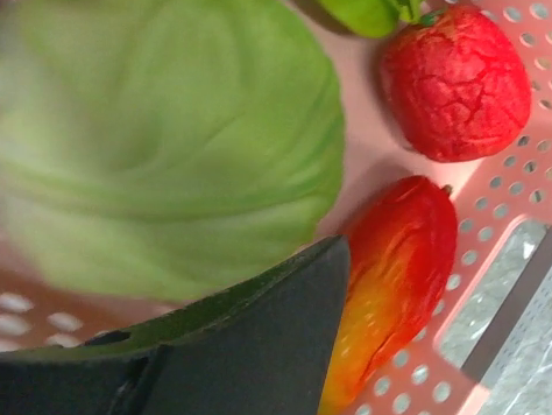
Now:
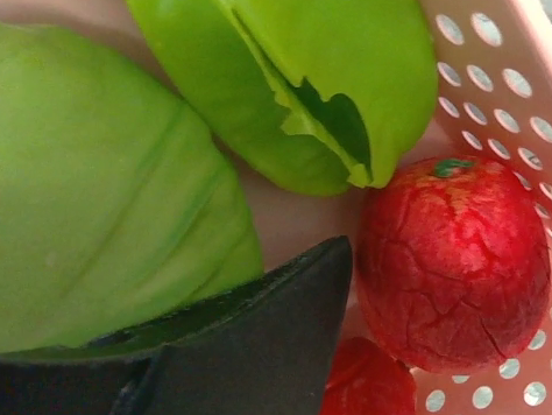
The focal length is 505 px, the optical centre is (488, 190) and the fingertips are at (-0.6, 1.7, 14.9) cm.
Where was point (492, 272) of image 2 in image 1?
[492, 68]
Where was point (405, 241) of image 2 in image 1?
[431, 73]
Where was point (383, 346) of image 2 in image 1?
[437, 158]
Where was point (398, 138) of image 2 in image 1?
out of view
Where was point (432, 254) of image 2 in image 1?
[452, 72]
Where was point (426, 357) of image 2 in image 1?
[475, 144]
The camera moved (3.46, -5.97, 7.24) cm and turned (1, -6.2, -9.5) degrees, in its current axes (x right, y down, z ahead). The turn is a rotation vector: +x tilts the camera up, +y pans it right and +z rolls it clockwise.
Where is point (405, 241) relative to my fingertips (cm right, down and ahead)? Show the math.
Match in image 1: (431, 73)
Lens distortion: small
Without the rotation = (431, 73) rotated by (-1, 6.2, 9.5) degrees = (505, 79)
Disparity in y = 79 - 241 = -162 px
Pixels from centre = 79 - 190 = -111 px
Depth = (focal length * move down - pixels from centre * move ahead) / disparity = (505 * (-5.97) - (-111) * 7.24) / (-162) = (-3014.85 - (-803.64)) / (-162) = -2211.21 / (-162) = 13.6 cm
Right of the camera = (x - centre x) * depth / focal length = (405 - 488) * 13.6 / 505 = -2.2 cm
Down from the camera = (y - centre y) * depth / focal length = (241 - 190) * 13.6 / 505 = 1.4 cm
From the fingertips = (right, down, depth) - fingertips = (-2.2, 1.4, 13.6) - (-0.6, 1.7, 14.9) = (-1.6, -0.3, -1.3) cm
Is that point where the fingertips would close? maybe
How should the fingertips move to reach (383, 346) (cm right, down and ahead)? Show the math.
Match in image 1: (437, 158)
Lens distortion: small
Without the rotation = (437, 158) rotated by (-1, 6.2, 9.5) degrees = (497, 164)
Disparity in y = 164 - 346 = -182 px
Pixels from centre = 164 - 190 = -26 px
Depth = (focal length * move down - pixels from centre * move ahead) / disparity = (505 * (-5.97) - (-26) * 7.24) / (-182) = (-3014.85 - (-188.24)) / (-182) = -2826.61 / (-182) = 15.5 cm
Right of the camera = (x - centre x) * depth / focal length = (383 - 488) * 15.5 / 505 = -3.2 cm
Down from the camera = (y - centre y) * depth / focal length = (346 - 190) * 15.5 / 505 = 4.8 cm
From the fingertips = (right, down, depth) - fingertips = (-3.2, 4.8, 15.5) - (-0.6, 1.7, 14.9) = (-2.6, 3.1, 0.6) cm
Is that point where the fingertips would close? no
